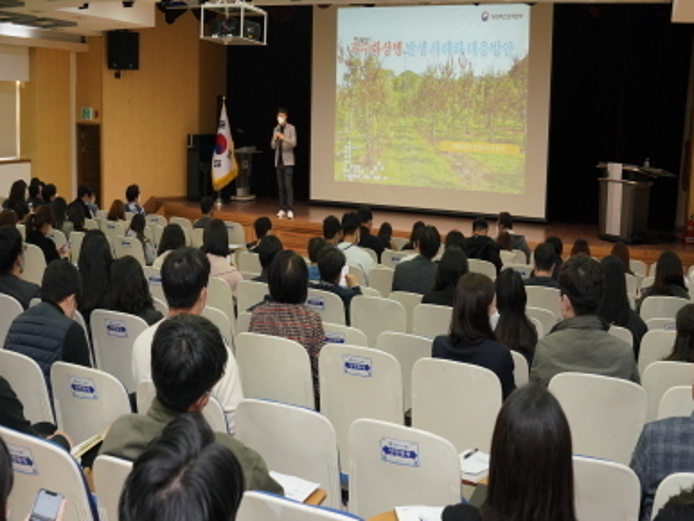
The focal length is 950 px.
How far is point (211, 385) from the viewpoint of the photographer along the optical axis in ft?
9.79

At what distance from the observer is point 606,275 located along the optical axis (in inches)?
244

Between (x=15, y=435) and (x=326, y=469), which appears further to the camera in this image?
(x=326, y=469)

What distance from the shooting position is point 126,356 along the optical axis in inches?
220

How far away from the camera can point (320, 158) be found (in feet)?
55.7

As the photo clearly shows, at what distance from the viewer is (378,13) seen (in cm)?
1565

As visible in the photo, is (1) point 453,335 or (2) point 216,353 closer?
(2) point 216,353

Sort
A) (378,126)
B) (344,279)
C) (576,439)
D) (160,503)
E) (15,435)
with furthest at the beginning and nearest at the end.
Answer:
(378,126) > (344,279) > (576,439) > (15,435) > (160,503)

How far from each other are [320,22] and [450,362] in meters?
12.9

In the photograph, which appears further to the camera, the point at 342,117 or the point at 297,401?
the point at 342,117

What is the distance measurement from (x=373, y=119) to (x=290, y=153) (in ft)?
5.70

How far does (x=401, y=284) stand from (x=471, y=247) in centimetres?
168

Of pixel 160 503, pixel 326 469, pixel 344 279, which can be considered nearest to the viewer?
pixel 160 503

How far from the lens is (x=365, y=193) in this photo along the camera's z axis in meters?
16.6

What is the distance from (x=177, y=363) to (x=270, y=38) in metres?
16.1

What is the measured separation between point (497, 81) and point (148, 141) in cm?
659

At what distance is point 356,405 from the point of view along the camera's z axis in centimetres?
457

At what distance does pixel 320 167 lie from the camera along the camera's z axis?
55.8 feet

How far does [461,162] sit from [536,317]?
9446mm

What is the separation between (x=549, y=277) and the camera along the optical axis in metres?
7.65

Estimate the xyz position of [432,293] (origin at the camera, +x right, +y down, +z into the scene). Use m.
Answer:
(0.57, 0.22, 6.34)

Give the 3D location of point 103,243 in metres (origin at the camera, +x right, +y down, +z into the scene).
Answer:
(-1.71, -0.12, 6.64)

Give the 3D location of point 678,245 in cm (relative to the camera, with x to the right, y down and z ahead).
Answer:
(469, -21, 1362)
